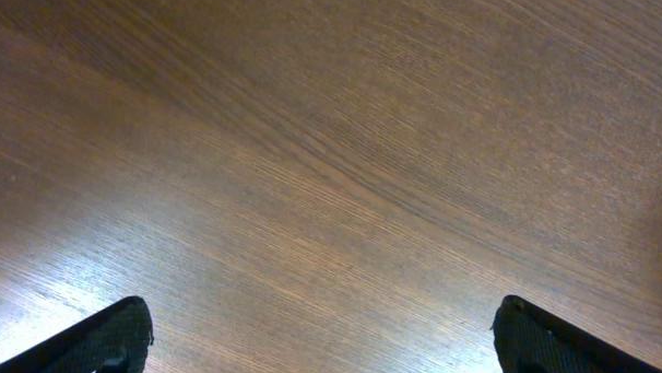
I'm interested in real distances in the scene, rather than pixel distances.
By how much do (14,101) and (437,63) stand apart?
332 millimetres

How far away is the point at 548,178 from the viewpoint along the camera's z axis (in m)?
0.280

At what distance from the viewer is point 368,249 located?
291 millimetres

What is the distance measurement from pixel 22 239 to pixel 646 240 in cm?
51.5

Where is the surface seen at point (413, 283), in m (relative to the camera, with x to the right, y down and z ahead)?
(0.068, 0.081, 0.294)

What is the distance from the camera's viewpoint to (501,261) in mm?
291

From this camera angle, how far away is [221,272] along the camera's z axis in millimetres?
295

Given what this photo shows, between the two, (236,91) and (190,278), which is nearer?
(236,91)

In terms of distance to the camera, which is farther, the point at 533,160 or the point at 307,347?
the point at 307,347

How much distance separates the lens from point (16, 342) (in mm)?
306

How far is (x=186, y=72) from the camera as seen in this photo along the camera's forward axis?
0.271 meters

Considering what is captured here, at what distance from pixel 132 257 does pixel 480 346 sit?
0.997 feet

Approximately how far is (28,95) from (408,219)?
1.037 ft

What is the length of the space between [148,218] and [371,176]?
18.6 cm

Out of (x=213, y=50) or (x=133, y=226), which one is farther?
(x=133, y=226)

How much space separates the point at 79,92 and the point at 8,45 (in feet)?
0.206

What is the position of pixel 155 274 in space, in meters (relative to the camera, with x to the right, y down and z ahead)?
(-0.148, 0.074, 0.296)

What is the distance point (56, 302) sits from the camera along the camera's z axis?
30.0 centimetres

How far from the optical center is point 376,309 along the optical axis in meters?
0.298

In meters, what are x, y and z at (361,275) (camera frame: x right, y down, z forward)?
(0.025, 0.073, 0.294)

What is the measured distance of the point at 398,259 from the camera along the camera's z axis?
292 mm
